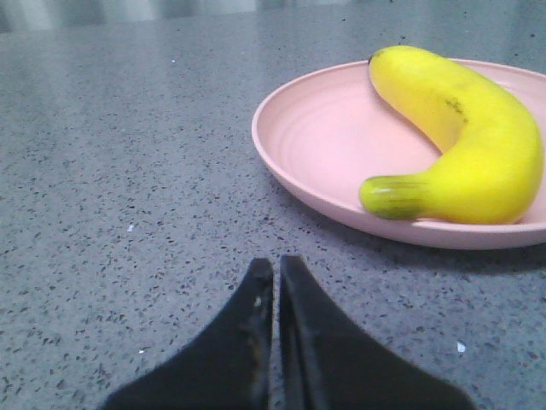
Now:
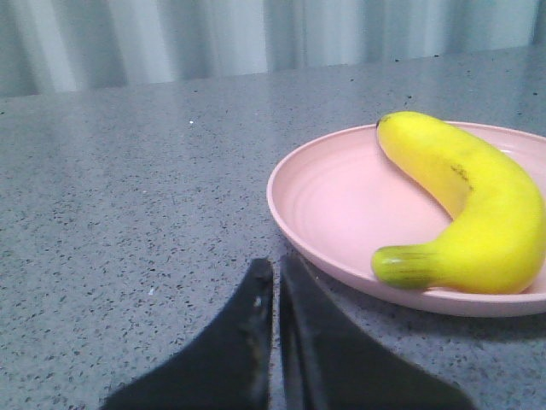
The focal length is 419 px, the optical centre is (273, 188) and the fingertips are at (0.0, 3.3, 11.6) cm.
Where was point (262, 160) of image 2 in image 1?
[248, 99]
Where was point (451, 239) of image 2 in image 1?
[444, 169]
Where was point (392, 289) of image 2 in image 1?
[380, 220]
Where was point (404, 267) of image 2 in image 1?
[393, 197]
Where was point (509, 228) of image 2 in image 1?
[504, 158]
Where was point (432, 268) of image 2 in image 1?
[423, 198]
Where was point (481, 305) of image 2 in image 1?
[472, 236]
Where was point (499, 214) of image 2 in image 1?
[494, 145]
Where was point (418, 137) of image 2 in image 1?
[412, 71]
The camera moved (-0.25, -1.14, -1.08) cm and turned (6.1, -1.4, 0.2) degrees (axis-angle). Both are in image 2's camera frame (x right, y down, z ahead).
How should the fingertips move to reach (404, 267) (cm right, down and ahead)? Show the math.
Match in image 1: (393, 197)
Lens distortion: small
Corrected for the turn = (393, 197) rotated by (-6.1, 1.4, -0.2) degrees = (405, 242)
Disparity in y = 242 - 267 = -25 px
Pixels from centre = 242 - 188 = 54 px
Depth = (focal length × move down - pixels from centre × move ahead) / disparity = (419 × (-1.14) - 54 × (-1.08)) / (-25) = (-477.66 - (-58.32)) / (-25) = -419.34 / (-25) = 16.8 cm
Right of the camera = (x - centre x) × depth / focal length = (404 - 273) × 16.8 / 419 = 5.3 cm
Down from the camera = (y - centre y) × depth / focal length = (267 - 188) × 16.8 / 419 = 3.2 cm
Offset = (right, down, depth) - fingertips = (5.3, 3.2, 16.8) - (0.0, 3.3, 11.6) = (5.3, -0.1, 5.2) cm
Would the fingertips close on that exact spot? no
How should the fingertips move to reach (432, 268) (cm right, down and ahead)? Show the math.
Match in image 1: (423, 198)
Lens distortion: small
Corrected for the turn = (423, 198) rotated by (-6.1, 1.4, -0.2) degrees = (436, 243)
Disparity in y = 243 - 268 = -25 px
Pixels from centre = 243 - 188 = 55 px
Depth = (focal length × move down - pixels from centre × move ahead) / disparity = (419 × (-1.14) - 55 × (-1.08)) / (-25) = (-477.66 - (-59.4)) / (-25) = -418.26 / (-25) = 16.7 cm
Right of the camera = (x - centre x) × depth / focal length = (432 - 273) × 16.7 / 419 = 6.3 cm
Down from the camera = (y - centre y) × depth / focal length = (268 - 188) × 16.7 / 419 = 3.2 cm
Offset = (right, down, depth) - fingertips = (6.3, 3.2, 16.7) - (0.0, 3.3, 11.6) = (6.3, -0.1, 5.1) cm
Would the fingertips close on that exact spot? no
